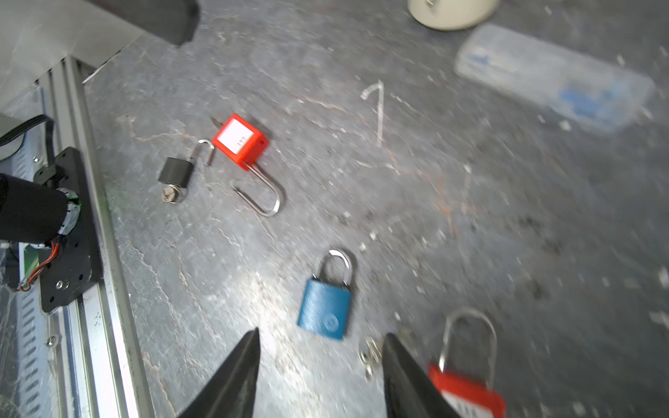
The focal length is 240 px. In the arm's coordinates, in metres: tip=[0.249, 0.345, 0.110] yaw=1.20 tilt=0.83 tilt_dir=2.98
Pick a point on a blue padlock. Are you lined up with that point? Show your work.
Blue padlock: pixel (324, 309)
Going straight down, the gripper lands at: (342, 321)
Offset right in the image ≈ -0.013 m
Offset up in the image ≈ 0.008 m
Image right, in the arm's axes = (cos(yaw), sin(yaw)) = (cos(1.20), sin(1.20)) = (0.362, 0.932)
Image up, in the arm's axes = (-sin(yaw), cos(yaw)) = (-0.932, 0.362)
Move = offset right · image right + offset up · image up = -0.013 · (0.362, 0.932) + 0.008 · (-0.932, 0.362) = (-0.012, -0.009) m
Goal = tip + move = (0.249, 0.345) + (-0.012, -0.009) = (0.237, 0.336) m
Distance to move = √((-0.012)² + (-0.009)²) = 0.015 m
Lined up (within 0.02 m)? 0.015 < 0.02, so yes
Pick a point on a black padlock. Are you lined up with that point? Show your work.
Black padlock: pixel (176, 171)
Going straight down, the gripper lands at: (342, 321)
Offset right in the image ≈ -0.180 m
Offset up in the image ≈ 0.141 m
Image right, in the arm's axes = (cos(yaw), sin(yaw)) = (cos(1.20), sin(1.20)) = (0.362, 0.932)
Image up, in the arm's axes = (-sin(yaw), cos(yaw)) = (-0.932, 0.362)
Move = offset right · image right + offset up · image up = -0.180 · (0.362, 0.932) + 0.141 · (-0.932, 0.362) = (-0.197, -0.117) m
Goal = tip + move = (0.249, 0.345) + (-0.197, -0.117) = (0.052, 0.228) m
Distance to move = √((-0.197)² + (-0.117)²) = 0.229 m
Lined up (within 0.02 m)? 0.229 ≥ 0.02, so no
